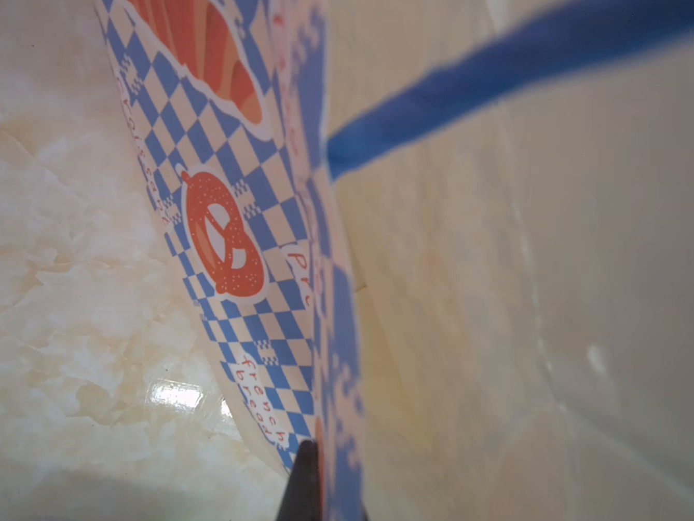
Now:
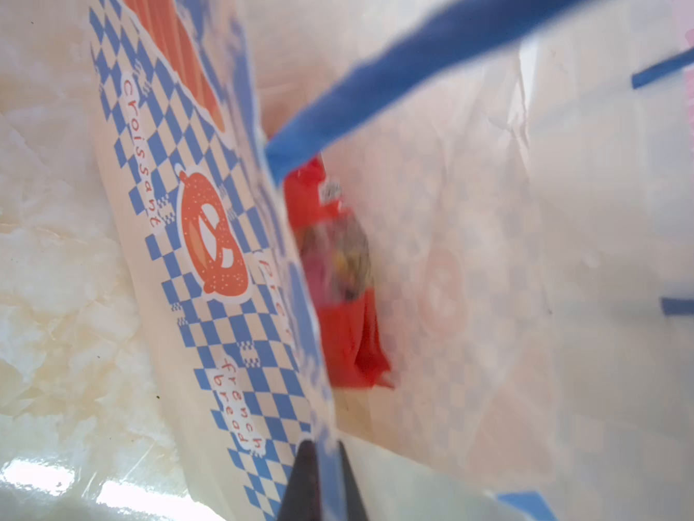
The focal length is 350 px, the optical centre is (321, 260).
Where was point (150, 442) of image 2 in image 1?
[225, 437]
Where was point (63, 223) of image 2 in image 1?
[110, 252]
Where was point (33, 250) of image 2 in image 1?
[91, 283]
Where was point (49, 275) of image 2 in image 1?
[109, 303]
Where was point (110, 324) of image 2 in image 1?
[171, 340]
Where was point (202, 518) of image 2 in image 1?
hidden
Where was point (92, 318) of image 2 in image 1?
[153, 336]
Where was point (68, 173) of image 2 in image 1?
[102, 202]
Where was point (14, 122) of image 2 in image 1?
[44, 161]
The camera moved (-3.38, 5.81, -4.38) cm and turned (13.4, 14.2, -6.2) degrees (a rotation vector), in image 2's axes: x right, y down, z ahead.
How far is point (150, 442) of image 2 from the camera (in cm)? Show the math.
Same point in image 1: (225, 437)
Lens distortion: small, but non-square pixels can throw off triangulation
Estimated depth ≈ 27.3 cm
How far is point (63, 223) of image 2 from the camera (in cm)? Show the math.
Same point in image 1: (110, 252)
Lens distortion: small
With the camera's turn undone = (110, 252) rotated by (-13.4, -14.2, 6.2) degrees = (-40, 309)
Shift in x = -40 − 63 = -103 px
Pixels from centre = -40 − 321 = -361 px
Depth = (focal length × move right − pixels from centre × move ahead) / shift = (350 × (-3.38) − (-361) × (-4.38)) / (-103) = (-1183 − 1581.18) / (-103) = -2764.18 / (-103) = 26.8 cm
